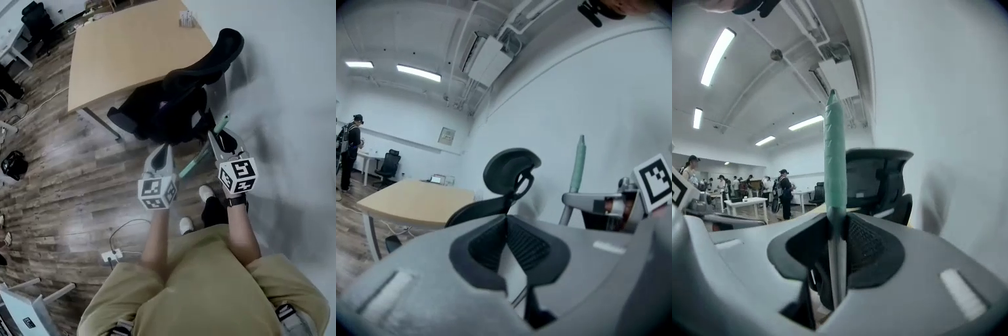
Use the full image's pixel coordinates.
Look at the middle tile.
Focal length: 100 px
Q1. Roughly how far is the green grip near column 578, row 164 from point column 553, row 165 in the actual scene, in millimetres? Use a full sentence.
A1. A straight line from the green grip near column 578, row 164 to point column 553, row 165 would be 385 mm long.

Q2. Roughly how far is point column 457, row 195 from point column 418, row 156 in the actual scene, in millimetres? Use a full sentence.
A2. A straight line from point column 457, row 195 to point column 418, row 156 would be 2713 mm long.

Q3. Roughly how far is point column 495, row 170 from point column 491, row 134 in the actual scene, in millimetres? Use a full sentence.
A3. A straight line from point column 495, row 170 to point column 491, row 134 would be 1254 mm long.

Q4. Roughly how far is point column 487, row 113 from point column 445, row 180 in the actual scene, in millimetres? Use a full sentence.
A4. A straight line from point column 487, row 113 to point column 445, row 180 would be 2387 mm long.

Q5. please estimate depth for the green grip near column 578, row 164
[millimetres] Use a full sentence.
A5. The distance from the camera to the green grip near column 578, row 164 is 176 mm.

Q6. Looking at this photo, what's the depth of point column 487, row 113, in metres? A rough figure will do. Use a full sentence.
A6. Point column 487, row 113 lies at roughly 1.90 m from the camera.

